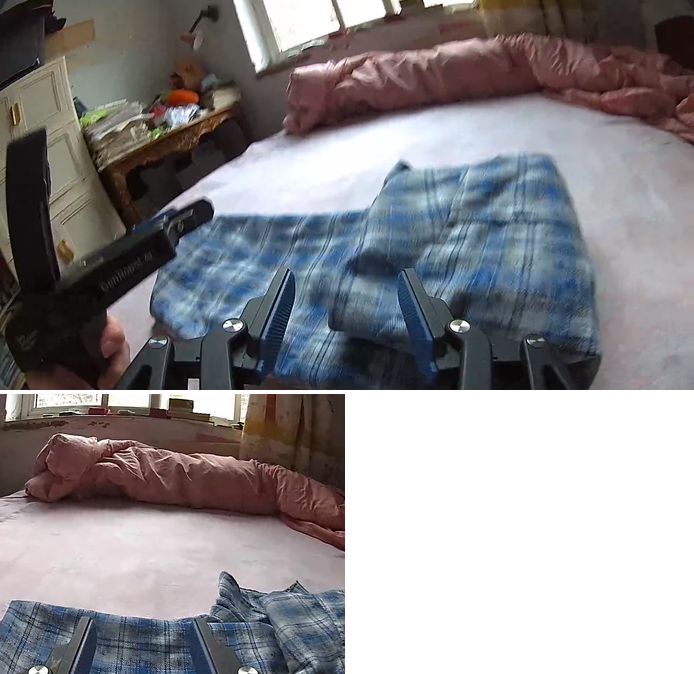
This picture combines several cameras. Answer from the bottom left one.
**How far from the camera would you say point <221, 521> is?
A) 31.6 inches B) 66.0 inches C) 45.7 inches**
A) 31.6 inches

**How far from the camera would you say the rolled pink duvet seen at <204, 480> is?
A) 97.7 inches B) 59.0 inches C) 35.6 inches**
C) 35.6 inches

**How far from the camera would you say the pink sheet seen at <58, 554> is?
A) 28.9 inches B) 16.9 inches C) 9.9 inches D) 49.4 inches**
B) 16.9 inches

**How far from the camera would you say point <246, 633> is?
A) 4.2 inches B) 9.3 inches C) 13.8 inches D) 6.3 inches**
B) 9.3 inches

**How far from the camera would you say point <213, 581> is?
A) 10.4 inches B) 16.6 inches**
B) 16.6 inches

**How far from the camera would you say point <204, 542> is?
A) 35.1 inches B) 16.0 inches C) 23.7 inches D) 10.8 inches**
C) 23.7 inches

